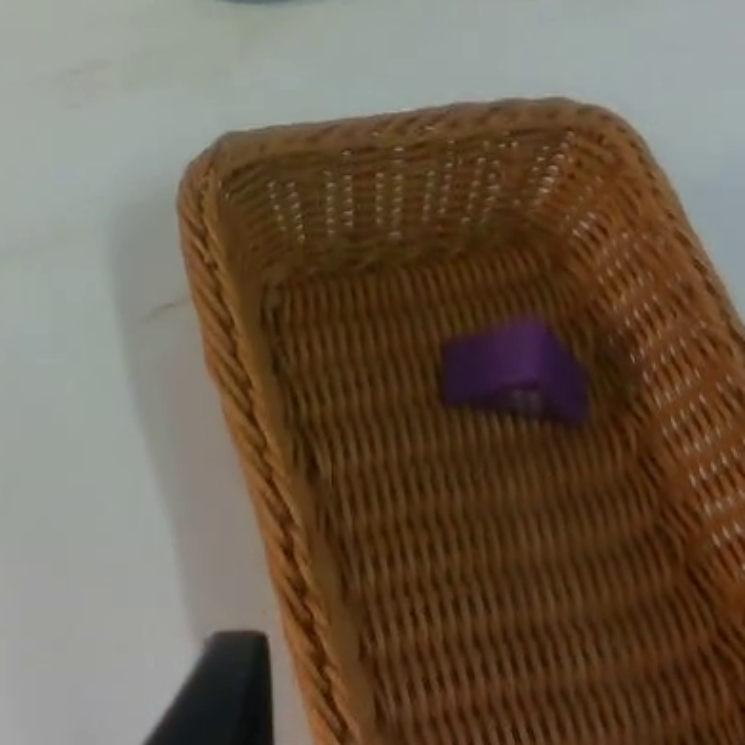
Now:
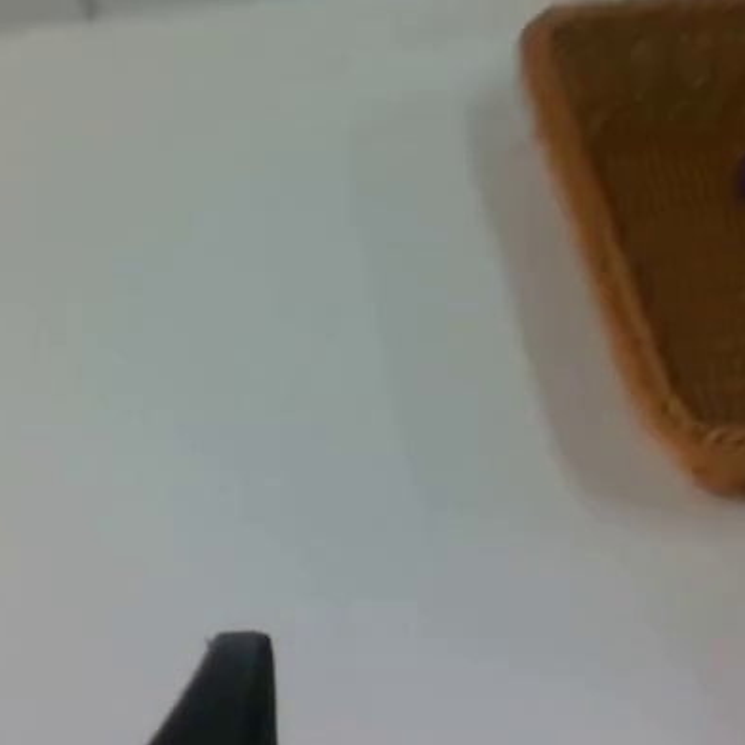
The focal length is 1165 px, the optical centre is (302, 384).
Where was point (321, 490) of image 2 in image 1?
out of view
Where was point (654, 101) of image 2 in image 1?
[343, 245]
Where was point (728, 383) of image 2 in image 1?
[437, 700]
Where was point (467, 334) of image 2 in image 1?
[118, 621]
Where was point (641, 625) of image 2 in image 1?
out of view
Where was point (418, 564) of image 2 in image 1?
out of view
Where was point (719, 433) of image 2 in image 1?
out of view
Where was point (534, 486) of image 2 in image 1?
out of view
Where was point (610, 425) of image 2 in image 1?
out of view
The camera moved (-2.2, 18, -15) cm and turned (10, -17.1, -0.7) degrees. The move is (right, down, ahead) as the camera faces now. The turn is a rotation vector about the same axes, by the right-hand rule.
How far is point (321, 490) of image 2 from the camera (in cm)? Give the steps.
Match in image 1: out of view, so can't triangulate
Depth by eye ≈ 49.4 cm
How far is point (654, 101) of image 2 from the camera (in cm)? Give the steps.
Match in image 1: (343, 245)
Lens distortion: small
Without the rotation = (343, 245) rotated by (-10, 17.1, 0.7) degrees = (706, 451)
Shift in y = 451 − 101 = 350 px
Pixels from centre = 451 − 384 = 67 px
Depth = (focal length × move down − pixels from centre × move ahead) / shift = (1165 × 18 − 67 × (-15)) / 350 = (20970 − (-1005)) / 350 = 21975 / 350 = 62.8 cm
